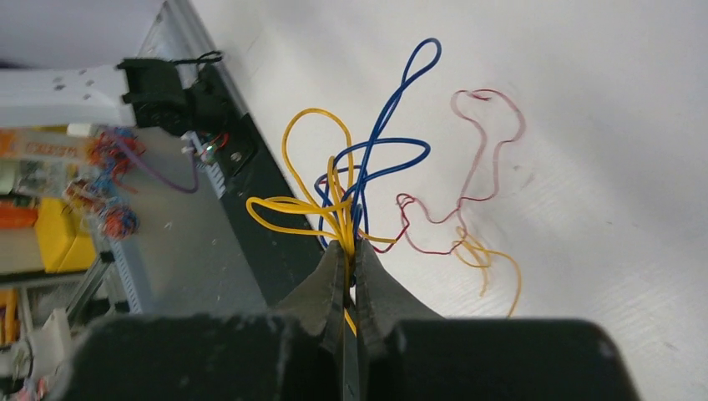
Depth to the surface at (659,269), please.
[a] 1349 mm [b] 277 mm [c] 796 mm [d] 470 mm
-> [b]
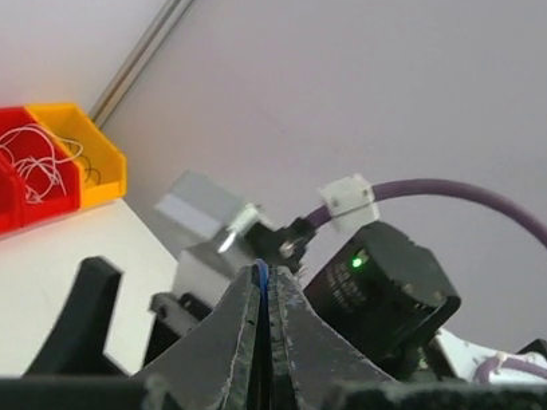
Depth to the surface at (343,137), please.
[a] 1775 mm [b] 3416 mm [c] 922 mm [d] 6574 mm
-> [c]
